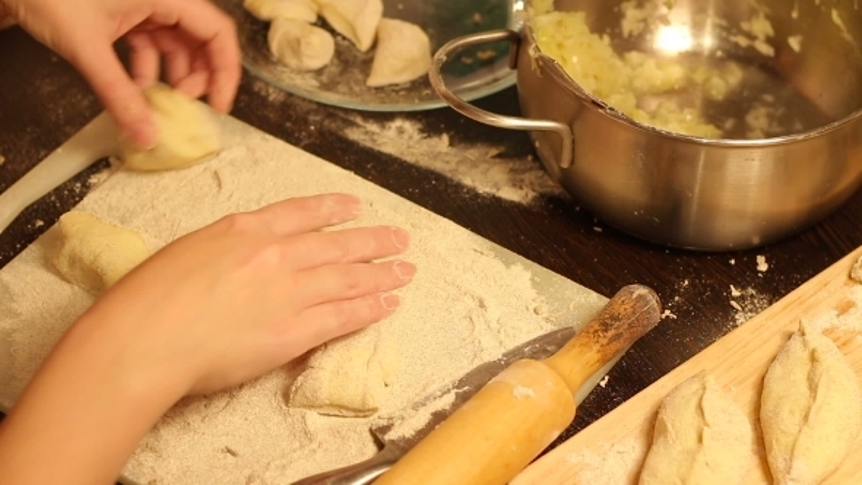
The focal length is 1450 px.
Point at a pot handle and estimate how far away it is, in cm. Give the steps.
Pixel: (488, 114)
Edges: (443, 46), (570, 158)
Apparent size = √((570 − 443)² + (158 − 46)²) = 169 px
Actual size ≈ 9.0 cm
Distance from the camera = focal length × actual size / apparent size = 1450 × 9.0 / 169 = 77.2 cm
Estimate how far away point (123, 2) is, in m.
0.746
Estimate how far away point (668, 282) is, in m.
0.784
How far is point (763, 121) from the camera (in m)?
0.857
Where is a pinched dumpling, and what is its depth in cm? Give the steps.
Pixel: (399, 53)
Edges: (377, 86), (415, 25)
Apparent size = √((415 − 377)² + (86 − 25)²) = 72 px
Actual size ≈ 4.5 cm
Distance from the camera = focal length × actual size / apparent size = 1450 × 4.5 / 72 = 90.6 cm
